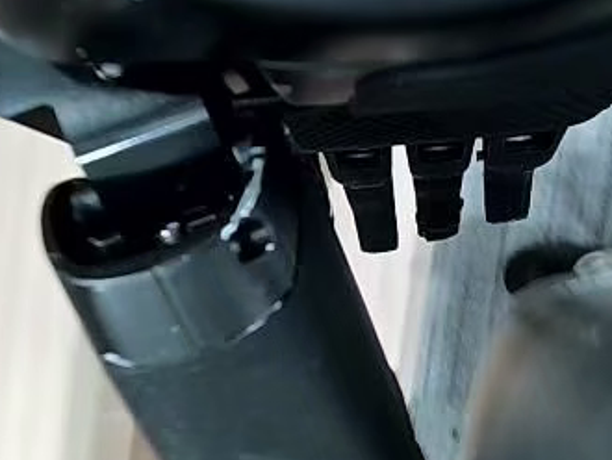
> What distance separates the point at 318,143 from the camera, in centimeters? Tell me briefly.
The estimated depth of the point at 318,143 from the camera is 7 cm.
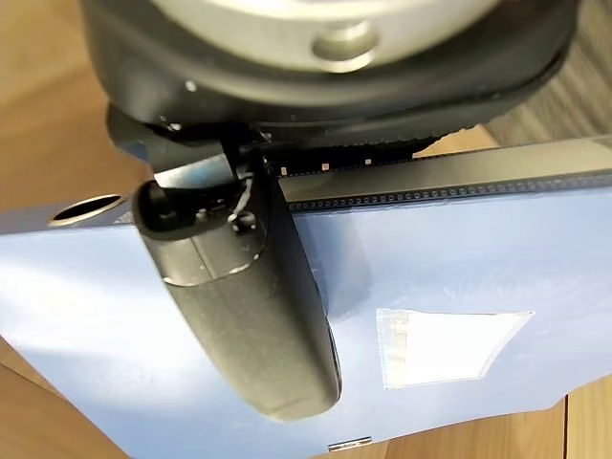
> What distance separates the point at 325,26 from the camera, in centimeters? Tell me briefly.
The estimated depth of the point at 325,26 from the camera is 4 cm.
